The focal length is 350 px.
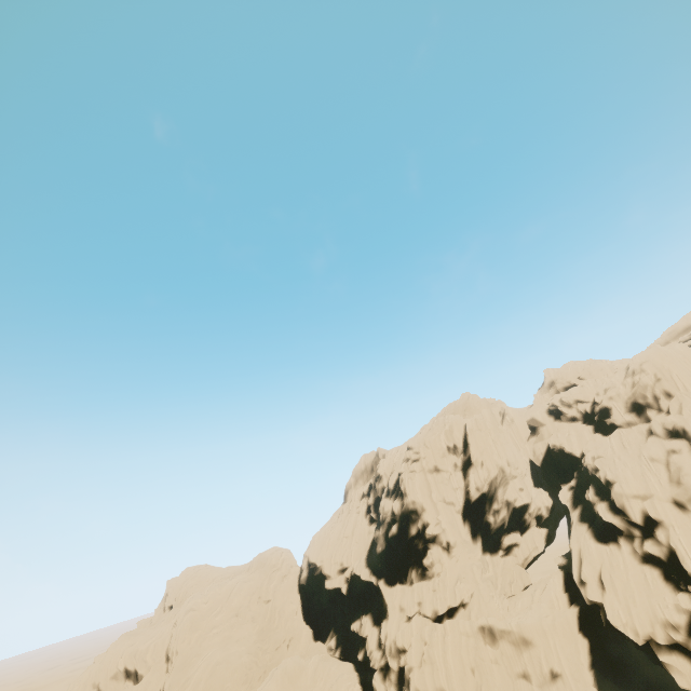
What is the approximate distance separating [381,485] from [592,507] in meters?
28.6

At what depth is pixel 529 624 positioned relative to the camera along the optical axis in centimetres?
3500

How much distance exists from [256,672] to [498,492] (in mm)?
42099

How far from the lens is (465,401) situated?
71.9 m

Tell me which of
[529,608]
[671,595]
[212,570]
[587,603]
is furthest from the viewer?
[212,570]

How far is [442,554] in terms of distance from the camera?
1671 inches

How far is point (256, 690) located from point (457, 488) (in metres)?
38.9

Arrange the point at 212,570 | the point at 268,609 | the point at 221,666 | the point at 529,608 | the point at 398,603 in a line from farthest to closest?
the point at 212,570 → the point at 268,609 → the point at 221,666 → the point at 398,603 → the point at 529,608

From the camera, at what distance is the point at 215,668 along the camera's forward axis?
46.2m

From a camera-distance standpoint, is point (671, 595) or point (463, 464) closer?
point (671, 595)

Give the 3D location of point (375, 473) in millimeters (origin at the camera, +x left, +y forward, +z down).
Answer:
(-5272, 61344, 22716)

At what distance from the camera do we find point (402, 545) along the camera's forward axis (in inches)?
1785

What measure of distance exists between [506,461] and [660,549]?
1759 cm

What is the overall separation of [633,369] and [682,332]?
3715cm

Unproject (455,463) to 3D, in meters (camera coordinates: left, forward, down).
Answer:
(-15.27, 48.16, 16.48)

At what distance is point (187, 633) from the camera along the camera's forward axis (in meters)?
51.9

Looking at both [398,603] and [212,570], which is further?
[212,570]

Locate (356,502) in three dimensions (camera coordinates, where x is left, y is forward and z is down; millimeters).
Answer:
(-2097, 63906, 29057)

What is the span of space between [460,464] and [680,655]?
24636mm

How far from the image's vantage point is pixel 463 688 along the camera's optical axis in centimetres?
3344

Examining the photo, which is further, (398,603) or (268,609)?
(268,609)

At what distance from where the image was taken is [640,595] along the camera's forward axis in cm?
3188

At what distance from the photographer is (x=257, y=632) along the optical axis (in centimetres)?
5509
